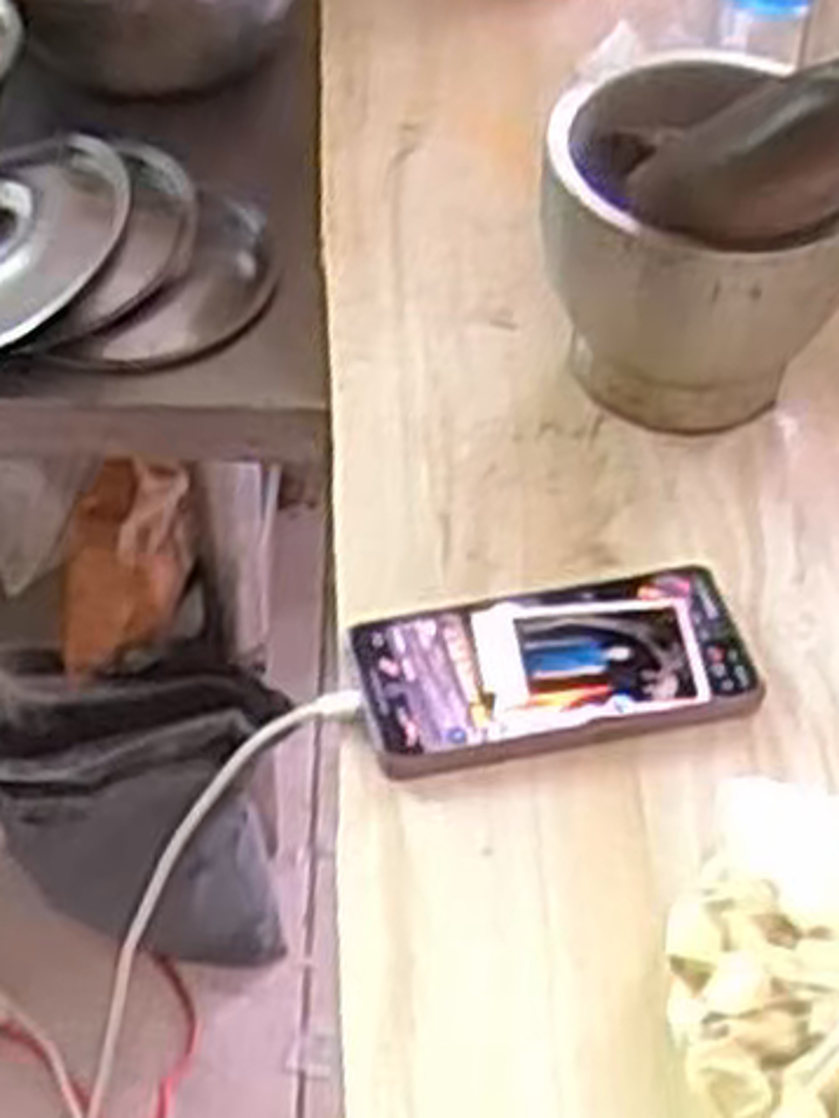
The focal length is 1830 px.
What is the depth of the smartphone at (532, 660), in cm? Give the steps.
Edge pixels: (362, 710), (742, 633)
Real span across the line of sight ≈ 15.9 cm
Apparent span = √((742 − 362)² + (710 − 633)²) = 388 px
Depth = focal length × real span / apparent span = 1830 × 15.9 / 388 = 75.0 cm
